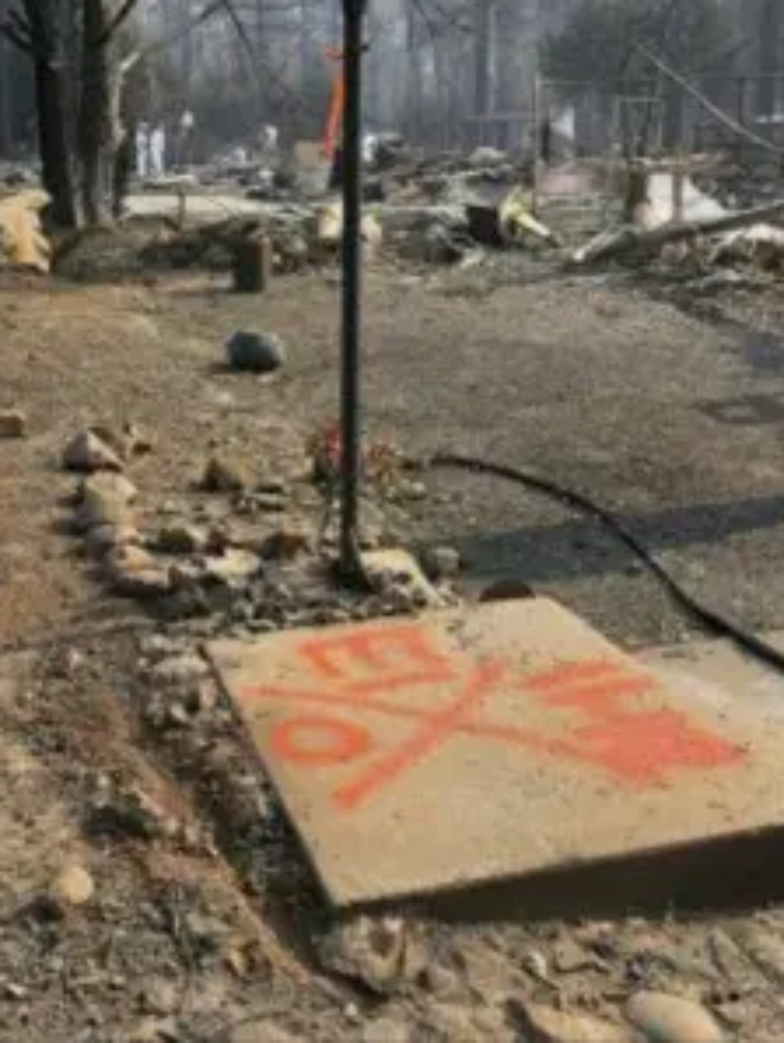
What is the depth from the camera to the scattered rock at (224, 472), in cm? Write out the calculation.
Opposite edges: (200, 481), (253, 481)
Physical size across the view: about 21.5 cm
Size in the image = 253 - 200 = 53 px
Focal length: about 1510 px
Distance = focal length * physical size / size in the image = 1510 * 21.5 / 53 = 612.5 cm
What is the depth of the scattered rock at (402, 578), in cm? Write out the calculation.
Opposite edges: (375, 548), (420, 607)
Physical size across the view: about 23.6 cm
Size in the image = sqrt((420 - 375)^2 + (607 - 548)^2) = 74 px
Distance = focal length * physical size / size in the image = 1510 * 23.6 / 74 = 481.6 cm
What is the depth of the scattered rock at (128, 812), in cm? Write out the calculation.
Opposite edges: (88, 810), (178, 828)
Physical size across the view: about 20.0 cm
Size in the image = sqrt((178 - 88)^2 + (828 - 810)^2) = 92 px
Distance = focal length * physical size / size in the image = 1510 * 20.0 / 92 = 328.3 cm
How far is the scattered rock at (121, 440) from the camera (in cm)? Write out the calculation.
Opposite edges: (89, 426), (153, 450)
Physical size across the view: about 30.3 cm
Size in the image = sqrt((153 - 89)^2 + (450 - 426)^2) = 68 px
Distance = focal length * physical size / size in the image = 1510 * 30.3 / 68 = 672.8 cm
